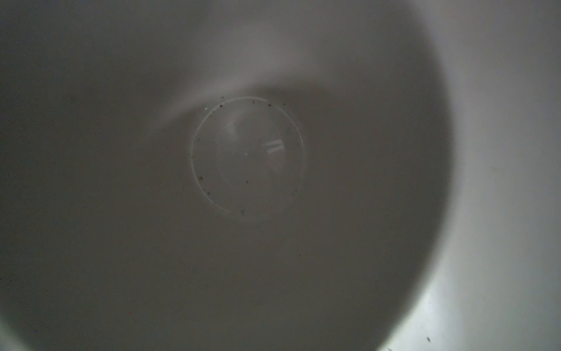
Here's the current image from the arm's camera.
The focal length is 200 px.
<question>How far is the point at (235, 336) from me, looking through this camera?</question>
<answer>0.065 metres.</answer>
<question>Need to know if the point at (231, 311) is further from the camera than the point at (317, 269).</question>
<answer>No.</answer>
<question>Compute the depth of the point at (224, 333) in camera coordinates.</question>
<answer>0.061 metres.</answer>
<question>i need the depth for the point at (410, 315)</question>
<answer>0.064 metres.</answer>
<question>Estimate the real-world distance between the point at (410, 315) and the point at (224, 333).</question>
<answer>0.060 metres.</answer>
